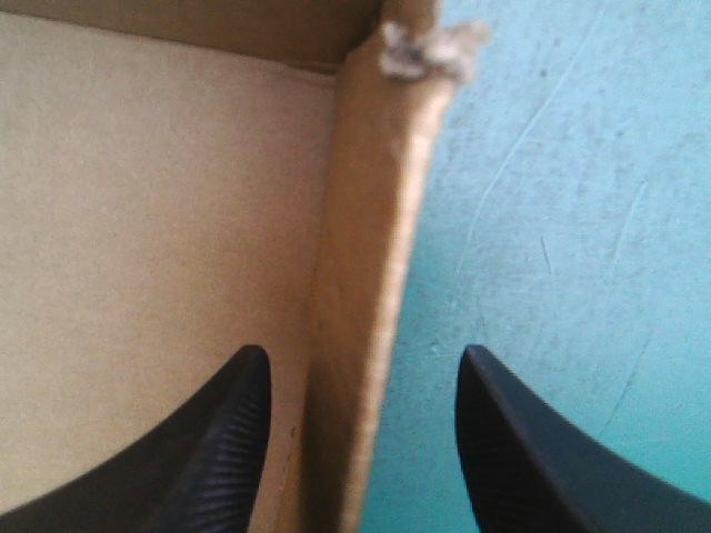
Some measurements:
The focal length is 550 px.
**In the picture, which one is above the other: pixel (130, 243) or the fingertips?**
Pixel (130, 243)

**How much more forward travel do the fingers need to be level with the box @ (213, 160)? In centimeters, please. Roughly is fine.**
6 centimeters

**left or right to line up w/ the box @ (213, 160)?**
Left

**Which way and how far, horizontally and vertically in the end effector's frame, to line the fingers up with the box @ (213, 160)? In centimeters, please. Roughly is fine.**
Left 4 centimeters and up 4 centimeters

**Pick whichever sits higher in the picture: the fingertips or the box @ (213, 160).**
The box @ (213, 160)

